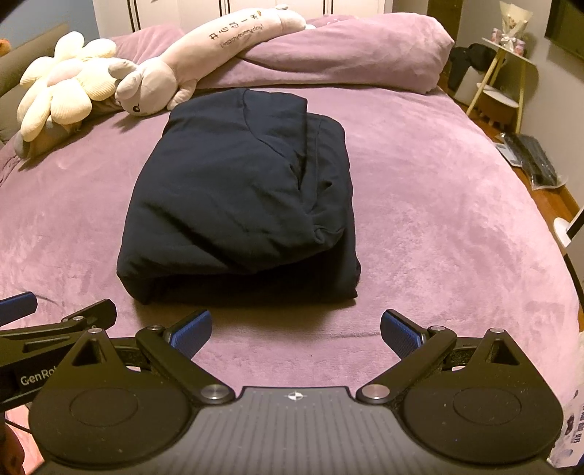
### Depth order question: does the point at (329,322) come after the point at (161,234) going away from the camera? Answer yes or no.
Yes

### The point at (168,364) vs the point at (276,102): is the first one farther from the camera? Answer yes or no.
No

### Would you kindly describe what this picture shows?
A black gripper with blue-tipped fingers is held over a pinkish-purple bed with a folded dark garment on it, with plush toys and a bunched duvet behind.

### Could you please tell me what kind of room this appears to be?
It appears to be a bedroom, seen from over a bed.

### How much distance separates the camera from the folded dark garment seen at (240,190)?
0.228 m

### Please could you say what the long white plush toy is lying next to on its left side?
A pale yellow and white flower-shaped plush

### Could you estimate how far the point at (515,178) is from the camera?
0.425 m

